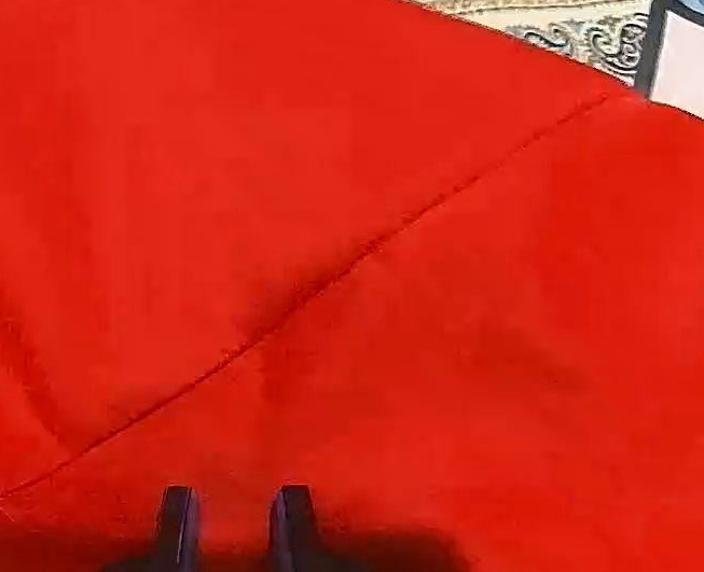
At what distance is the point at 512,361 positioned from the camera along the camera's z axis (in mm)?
119

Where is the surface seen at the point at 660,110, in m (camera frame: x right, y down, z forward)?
(0.078, -0.044, 0.148)

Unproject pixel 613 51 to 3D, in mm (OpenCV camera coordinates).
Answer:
(97, -84, 216)

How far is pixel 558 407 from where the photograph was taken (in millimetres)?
117

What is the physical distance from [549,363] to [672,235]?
0.043 m

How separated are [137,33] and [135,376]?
3.07 inches

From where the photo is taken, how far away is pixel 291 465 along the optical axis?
112mm

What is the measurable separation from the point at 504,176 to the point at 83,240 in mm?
85

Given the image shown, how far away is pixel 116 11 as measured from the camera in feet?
0.458

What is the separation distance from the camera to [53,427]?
0.367 ft

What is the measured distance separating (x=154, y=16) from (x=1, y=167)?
0.050 metres

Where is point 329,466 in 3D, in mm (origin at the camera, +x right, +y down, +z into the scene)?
(-3, 31, 112)

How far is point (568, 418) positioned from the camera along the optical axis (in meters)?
0.116

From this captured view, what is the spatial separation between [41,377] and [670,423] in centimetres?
12.2

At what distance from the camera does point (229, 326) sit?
0.392 ft

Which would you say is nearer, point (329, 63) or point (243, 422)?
point (243, 422)

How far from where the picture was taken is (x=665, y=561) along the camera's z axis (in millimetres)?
109

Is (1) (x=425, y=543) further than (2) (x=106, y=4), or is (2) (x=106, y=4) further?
(2) (x=106, y=4)

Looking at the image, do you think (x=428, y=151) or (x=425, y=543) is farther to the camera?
(x=428, y=151)

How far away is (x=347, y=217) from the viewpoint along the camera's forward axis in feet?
0.410
